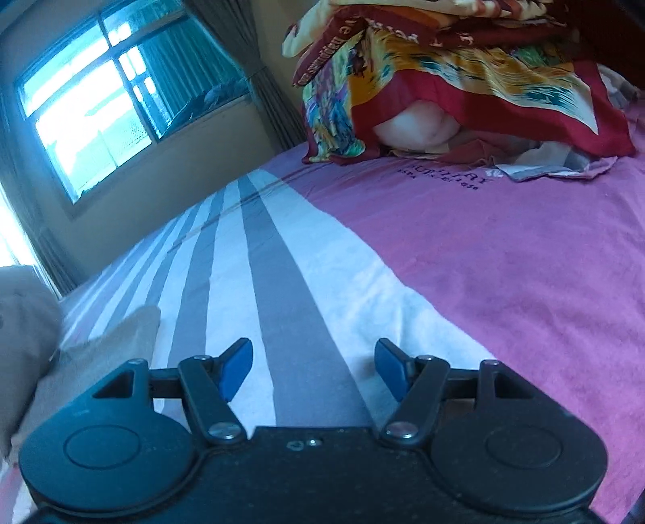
Out of point (405, 90) and point (557, 249), closest to the camera is point (557, 249).
The camera is separated from point (298, 241) by 34.4cm.
Behind the tan pants at (121, 339), at a greater camera distance, sits point (236, 118), by 144.3cm.
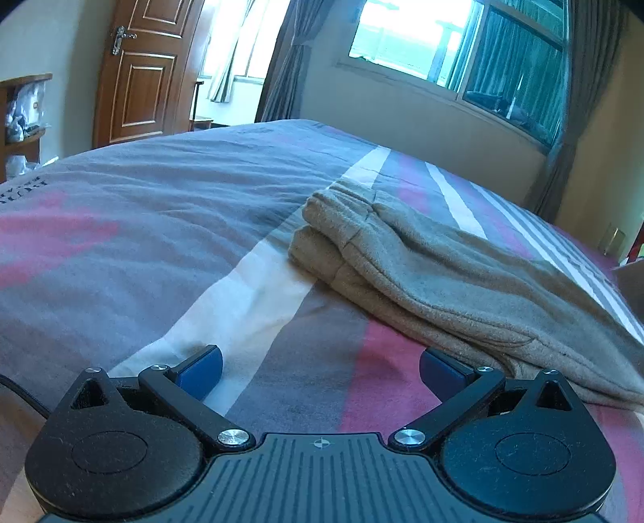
Out of point (444, 77) and the wooden door at (141, 73), closest to the camera is the wooden door at (141, 73).
The camera is separated from point (407, 328) by 17.4cm.
Behind point (451, 327), at a greater camera distance, sits point (321, 91), by 142.5cm.
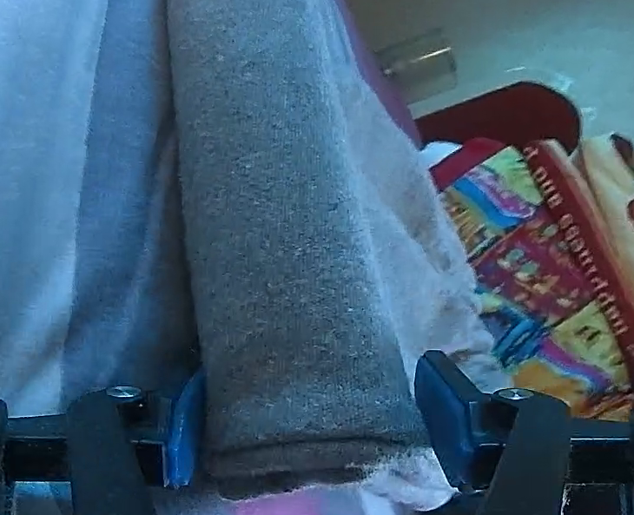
Out of the bright patterned blanket at (551, 253) and the folded pants at (274, 166), closest to the camera is the folded pants.
The camera is separated from point (439, 23) by 180.8cm.
Behind point (543, 360), at a greater camera distance, sits point (440, 94), by 85.6cm.
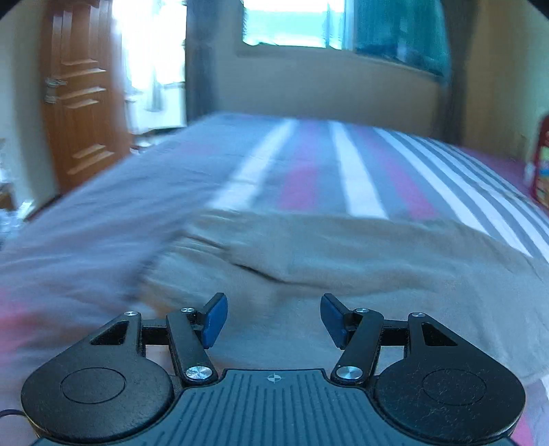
Out of point (113, 243) and point (103, 209), closest to the camera is point (113, 243).
The camera is separated from point (103, 280) by 20.2cm.
Behind point (68, 284), at a greater camera distance, sits point (315, 38), by 122.1cm.
